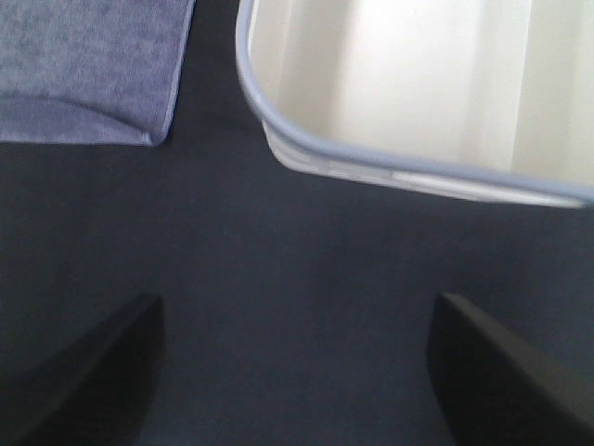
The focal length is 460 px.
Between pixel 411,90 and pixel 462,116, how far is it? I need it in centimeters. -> 5.2
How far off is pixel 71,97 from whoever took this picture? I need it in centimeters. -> 37.6
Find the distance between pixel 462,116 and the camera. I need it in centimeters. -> 41.4
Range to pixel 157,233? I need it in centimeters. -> 38.1
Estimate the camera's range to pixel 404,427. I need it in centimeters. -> 39.9
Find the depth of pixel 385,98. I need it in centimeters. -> 40.4
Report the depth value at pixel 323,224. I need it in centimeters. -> 39.8
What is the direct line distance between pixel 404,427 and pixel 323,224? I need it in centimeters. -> 18.6
